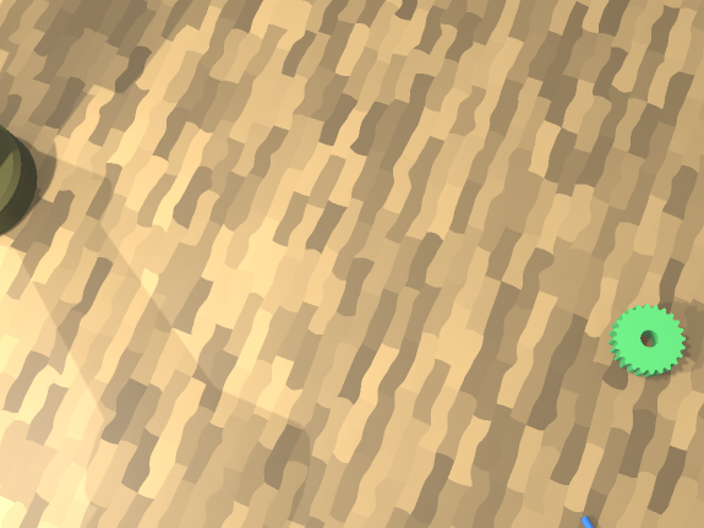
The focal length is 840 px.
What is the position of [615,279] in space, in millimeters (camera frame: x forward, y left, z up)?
(608, -191, -12)

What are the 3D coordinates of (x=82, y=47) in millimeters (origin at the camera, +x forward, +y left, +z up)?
(696, 220, 177)

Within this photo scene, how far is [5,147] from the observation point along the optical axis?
0.638 meters

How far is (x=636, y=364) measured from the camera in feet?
1.884

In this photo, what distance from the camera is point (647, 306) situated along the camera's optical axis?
584mm

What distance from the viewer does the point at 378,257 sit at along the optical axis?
628 mm

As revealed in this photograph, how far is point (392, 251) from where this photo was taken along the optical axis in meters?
0.628

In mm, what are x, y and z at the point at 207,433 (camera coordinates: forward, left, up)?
(605, 102, -120)

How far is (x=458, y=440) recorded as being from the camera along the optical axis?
0.589m

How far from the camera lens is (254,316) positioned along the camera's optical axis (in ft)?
2.048

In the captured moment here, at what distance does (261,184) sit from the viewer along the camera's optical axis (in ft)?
2.135

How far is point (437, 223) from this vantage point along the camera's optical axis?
24.82 inches
